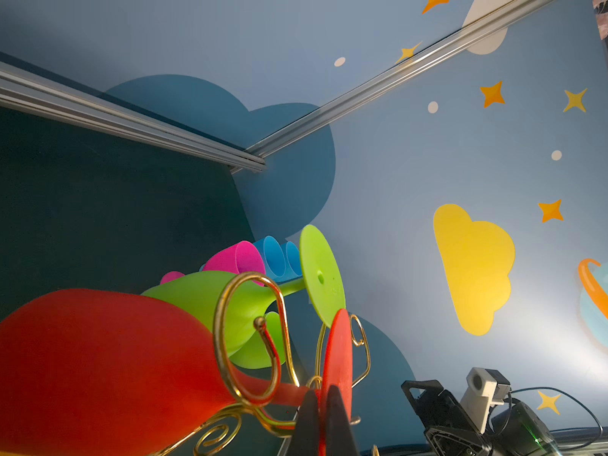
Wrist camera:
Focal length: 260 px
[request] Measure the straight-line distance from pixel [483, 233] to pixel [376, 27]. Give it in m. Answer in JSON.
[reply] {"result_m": 0.512}
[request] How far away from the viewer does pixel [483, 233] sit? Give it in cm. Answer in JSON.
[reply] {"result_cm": 64.4}
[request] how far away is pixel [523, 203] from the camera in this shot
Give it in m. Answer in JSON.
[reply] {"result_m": 0.610}
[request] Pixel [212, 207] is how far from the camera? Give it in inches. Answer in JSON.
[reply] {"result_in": 26.2}
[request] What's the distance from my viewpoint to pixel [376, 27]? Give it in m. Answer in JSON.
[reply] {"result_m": 0.494}
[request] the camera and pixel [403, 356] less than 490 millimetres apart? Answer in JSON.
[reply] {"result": false}
